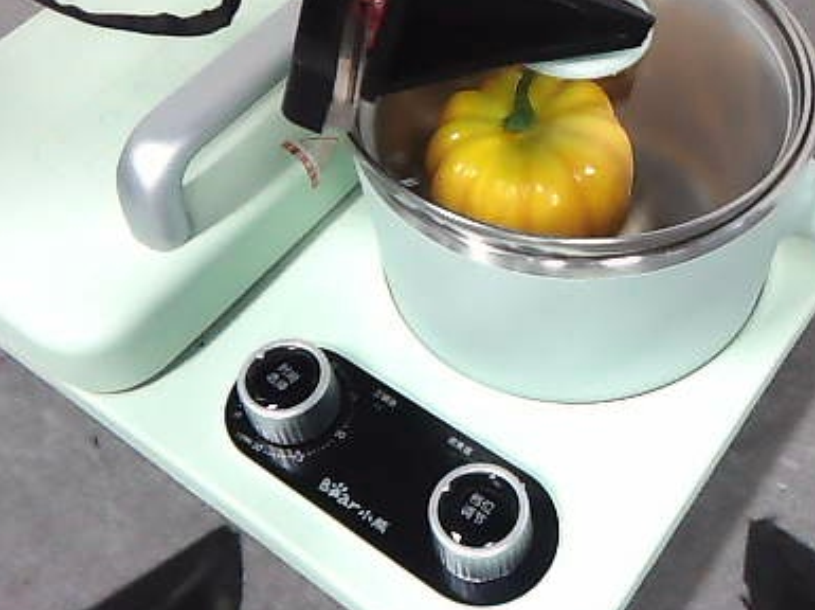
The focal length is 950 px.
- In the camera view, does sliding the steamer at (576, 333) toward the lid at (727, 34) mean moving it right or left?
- right
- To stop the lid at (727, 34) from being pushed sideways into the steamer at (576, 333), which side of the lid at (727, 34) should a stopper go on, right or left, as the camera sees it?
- left
